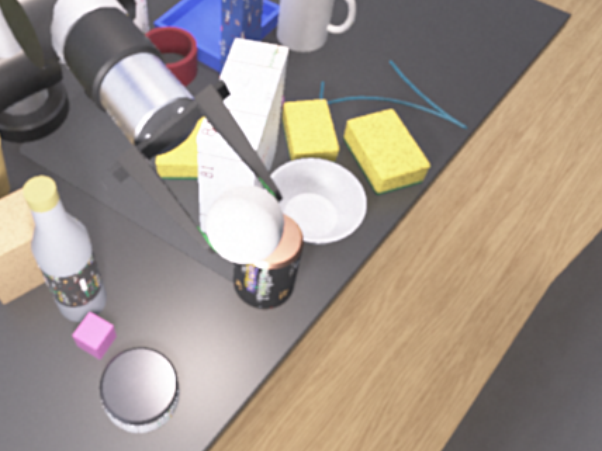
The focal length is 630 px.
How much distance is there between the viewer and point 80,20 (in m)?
0.513

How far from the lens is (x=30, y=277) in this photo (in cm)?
71.7

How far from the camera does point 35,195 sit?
1.777 ft

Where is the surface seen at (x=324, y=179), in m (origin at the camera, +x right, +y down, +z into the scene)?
(0.028, -0.061, 0.849)

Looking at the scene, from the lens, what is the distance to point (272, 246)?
45.1cm

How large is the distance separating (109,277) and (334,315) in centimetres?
79.6

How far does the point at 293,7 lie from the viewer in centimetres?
94.1

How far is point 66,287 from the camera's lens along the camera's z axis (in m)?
0.648

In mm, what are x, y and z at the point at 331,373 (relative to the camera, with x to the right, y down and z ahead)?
(58, 315, 1409)

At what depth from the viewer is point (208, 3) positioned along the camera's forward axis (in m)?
1.046

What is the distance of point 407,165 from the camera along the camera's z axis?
33.55 inches

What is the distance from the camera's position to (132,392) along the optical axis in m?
0.655

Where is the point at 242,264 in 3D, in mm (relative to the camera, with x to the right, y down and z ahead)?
(-64, 43, 690)
